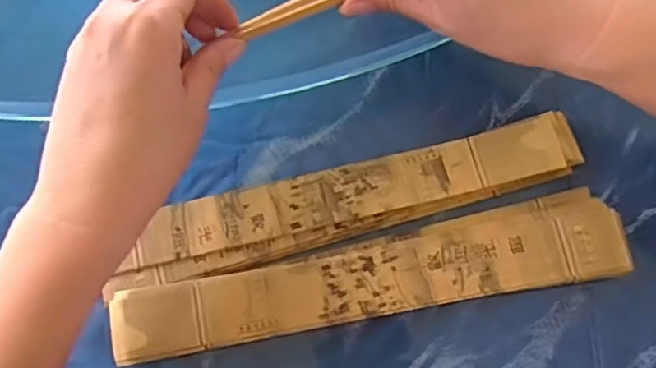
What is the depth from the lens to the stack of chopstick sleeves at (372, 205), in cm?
33.5
